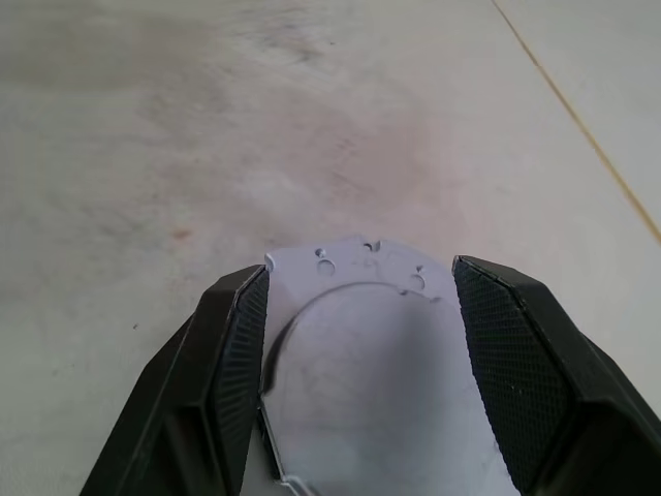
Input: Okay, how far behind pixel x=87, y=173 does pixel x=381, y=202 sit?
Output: 0.9 in
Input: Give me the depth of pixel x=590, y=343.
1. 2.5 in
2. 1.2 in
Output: 1
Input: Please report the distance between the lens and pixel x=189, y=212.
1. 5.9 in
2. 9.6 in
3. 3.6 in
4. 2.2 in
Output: 1
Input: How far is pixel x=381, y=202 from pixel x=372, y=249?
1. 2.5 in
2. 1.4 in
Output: 1
